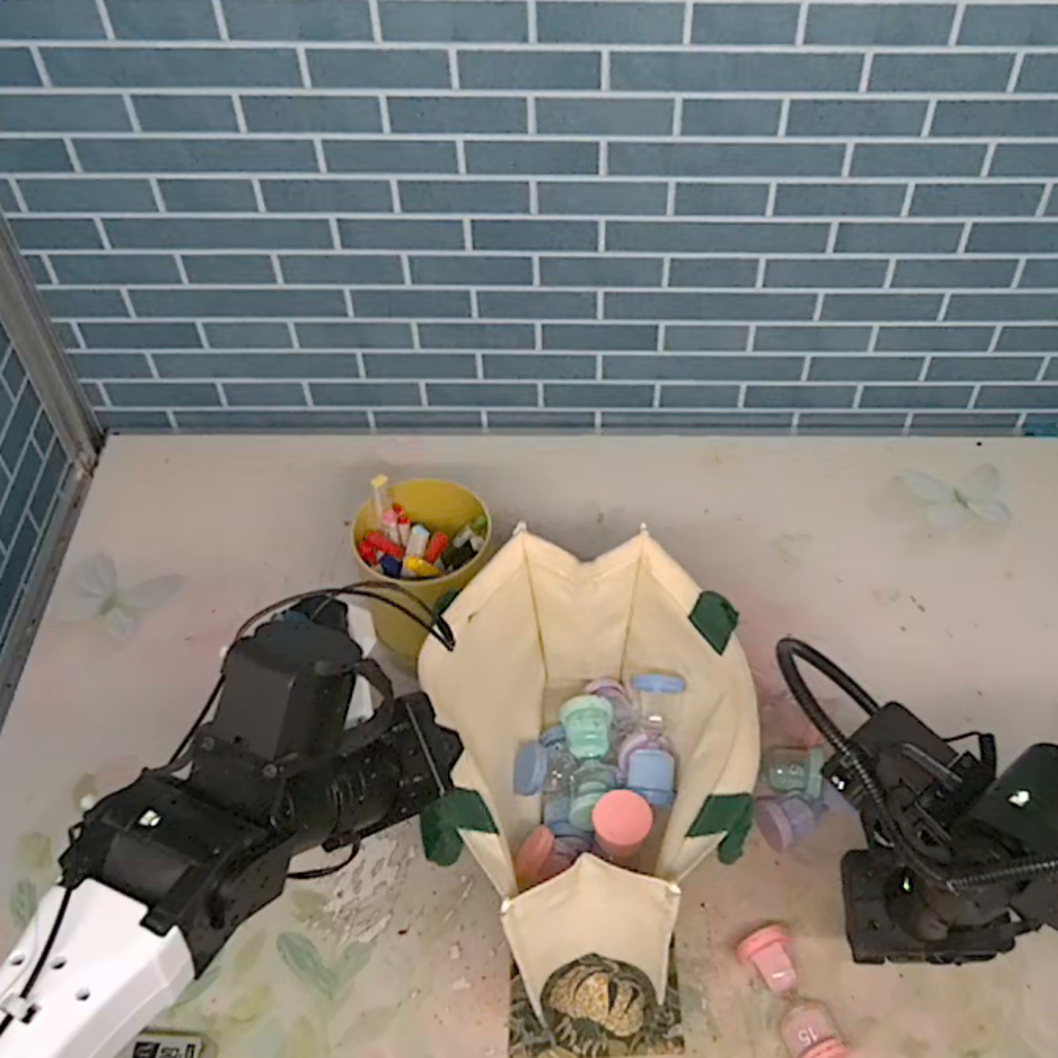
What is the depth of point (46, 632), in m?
1.073
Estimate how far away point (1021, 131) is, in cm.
100.3
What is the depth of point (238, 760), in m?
0.574
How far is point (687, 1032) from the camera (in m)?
0.848
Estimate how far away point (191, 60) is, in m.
0.950
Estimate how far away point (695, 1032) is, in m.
0.848
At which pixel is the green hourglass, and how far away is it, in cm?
(587, 717), 92.8 cm
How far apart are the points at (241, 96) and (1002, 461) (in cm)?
82.2
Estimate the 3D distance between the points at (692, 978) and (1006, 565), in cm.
52.1
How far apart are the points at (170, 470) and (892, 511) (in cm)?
75.4
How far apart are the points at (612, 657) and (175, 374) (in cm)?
57.7
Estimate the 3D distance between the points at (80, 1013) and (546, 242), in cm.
79.3
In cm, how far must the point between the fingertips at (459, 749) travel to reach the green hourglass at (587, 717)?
17.1
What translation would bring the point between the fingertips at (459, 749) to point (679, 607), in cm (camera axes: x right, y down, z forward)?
15.4, -9.0, 8.1
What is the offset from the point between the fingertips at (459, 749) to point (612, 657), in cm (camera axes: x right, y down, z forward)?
10.6, -4.0, 20.6
